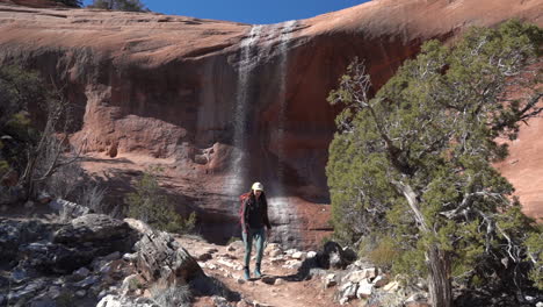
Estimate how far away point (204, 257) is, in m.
7.910
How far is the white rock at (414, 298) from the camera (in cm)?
540.6
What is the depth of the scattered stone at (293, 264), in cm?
787.1
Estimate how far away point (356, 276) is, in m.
6.242
